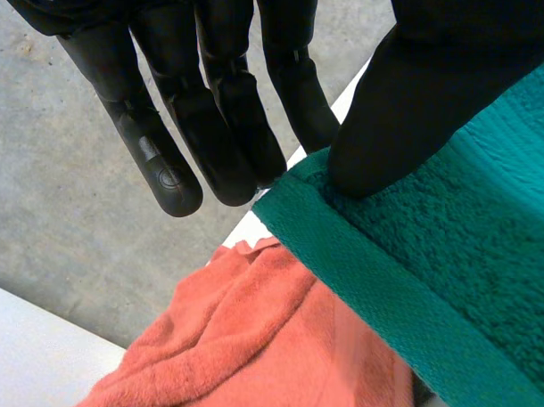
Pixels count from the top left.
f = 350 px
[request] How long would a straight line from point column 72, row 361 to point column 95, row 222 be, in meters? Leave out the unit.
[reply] 0.212
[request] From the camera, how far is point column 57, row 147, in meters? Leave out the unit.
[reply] 0.529
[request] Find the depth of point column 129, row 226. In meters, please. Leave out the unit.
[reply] 0.584
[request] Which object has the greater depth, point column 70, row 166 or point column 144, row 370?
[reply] point column 70, row 166
